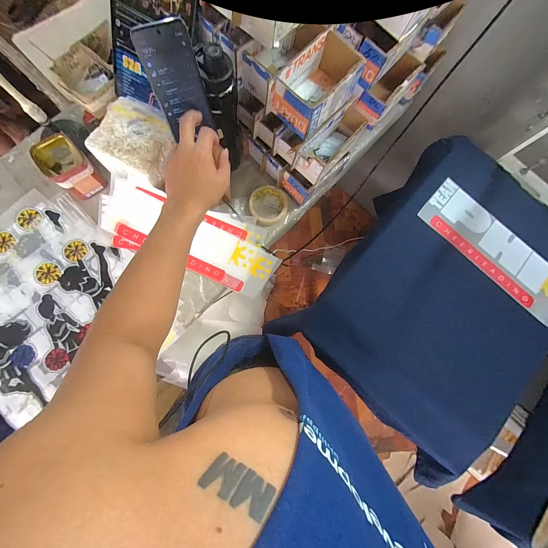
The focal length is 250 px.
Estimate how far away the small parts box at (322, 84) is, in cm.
46.6
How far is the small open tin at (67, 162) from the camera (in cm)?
55.7
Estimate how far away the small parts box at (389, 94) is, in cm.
57.2
